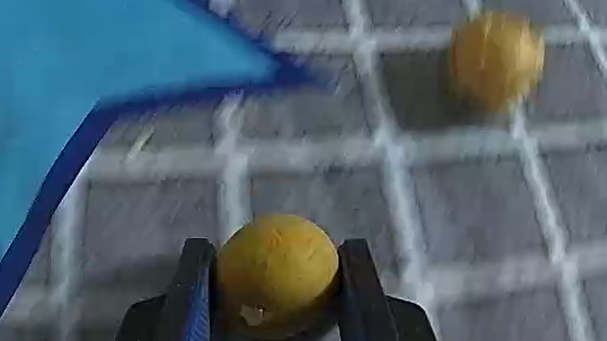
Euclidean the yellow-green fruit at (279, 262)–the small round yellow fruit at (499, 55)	8 cm.
